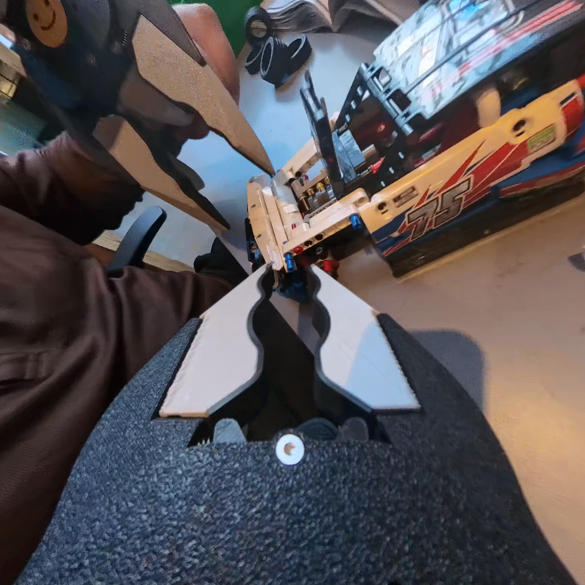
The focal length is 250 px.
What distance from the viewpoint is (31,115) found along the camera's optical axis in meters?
4.083

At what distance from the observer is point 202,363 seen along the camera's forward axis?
76 millimetres

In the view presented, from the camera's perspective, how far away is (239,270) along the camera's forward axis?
1.306ft

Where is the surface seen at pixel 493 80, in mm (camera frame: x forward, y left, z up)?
(105, -86, 91)

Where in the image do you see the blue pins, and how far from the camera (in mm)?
(288,260), 162 mm

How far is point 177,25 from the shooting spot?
0.131 metres

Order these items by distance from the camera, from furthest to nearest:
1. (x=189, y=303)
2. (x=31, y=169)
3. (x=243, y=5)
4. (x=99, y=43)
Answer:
(x=243, y=5) → (x=31, y=169) → (x=189, y=303) → (x=99, y=43)

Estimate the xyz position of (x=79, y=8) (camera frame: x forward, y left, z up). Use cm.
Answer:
(13.2, 11.4, 15.3)

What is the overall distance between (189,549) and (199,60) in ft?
0.646

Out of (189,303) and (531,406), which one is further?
(189,303)

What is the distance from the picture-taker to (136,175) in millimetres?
162

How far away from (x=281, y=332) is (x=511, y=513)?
0.206m

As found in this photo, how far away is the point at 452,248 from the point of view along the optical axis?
0.486ft

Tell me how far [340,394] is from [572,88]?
154 millimetres

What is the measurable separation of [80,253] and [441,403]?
36.9cm

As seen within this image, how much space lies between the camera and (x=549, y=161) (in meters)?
0.116

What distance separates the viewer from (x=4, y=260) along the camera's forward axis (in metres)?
0.219

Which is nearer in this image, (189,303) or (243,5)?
(189,303)
